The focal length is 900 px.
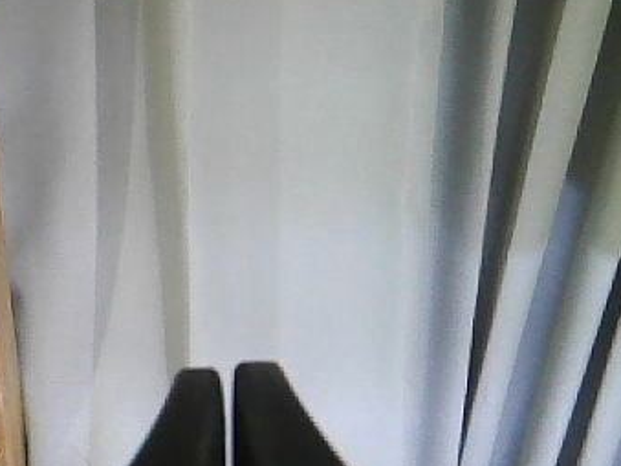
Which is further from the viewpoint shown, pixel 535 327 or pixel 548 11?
pixel 535 327

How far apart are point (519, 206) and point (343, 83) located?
0.269m

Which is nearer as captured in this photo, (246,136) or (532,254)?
(246,136)

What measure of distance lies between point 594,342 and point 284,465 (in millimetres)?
1066

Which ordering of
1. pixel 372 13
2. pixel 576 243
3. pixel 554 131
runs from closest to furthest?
pixel 372 13 → pixel 554 131 → pixel 576 243

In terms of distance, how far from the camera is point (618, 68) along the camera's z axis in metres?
0.960

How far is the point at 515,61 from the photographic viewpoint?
936 mm

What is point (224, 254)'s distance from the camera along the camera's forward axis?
0.837m

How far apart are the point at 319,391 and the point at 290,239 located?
0.548 feet

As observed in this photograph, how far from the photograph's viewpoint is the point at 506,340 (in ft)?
3.488

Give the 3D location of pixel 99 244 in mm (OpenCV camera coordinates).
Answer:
(-205, 12, 873)

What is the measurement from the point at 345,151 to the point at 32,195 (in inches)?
11.74

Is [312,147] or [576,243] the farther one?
[576,243]

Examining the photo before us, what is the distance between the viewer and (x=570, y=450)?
1.193m

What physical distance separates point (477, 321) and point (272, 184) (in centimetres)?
35.0

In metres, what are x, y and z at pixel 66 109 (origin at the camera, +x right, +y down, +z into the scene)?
(-0.226, -0.115, 0.827)

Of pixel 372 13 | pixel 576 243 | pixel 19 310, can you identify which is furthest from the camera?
pixel 576 243

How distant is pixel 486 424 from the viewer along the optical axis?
3.691 ft

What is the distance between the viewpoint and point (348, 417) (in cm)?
94.1

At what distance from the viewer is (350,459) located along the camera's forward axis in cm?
95.8

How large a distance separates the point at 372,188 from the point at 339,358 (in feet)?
0.596

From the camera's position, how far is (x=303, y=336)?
90.8 centimetres

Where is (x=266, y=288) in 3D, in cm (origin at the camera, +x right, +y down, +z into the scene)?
(-4.2, 5.4, 88.2)
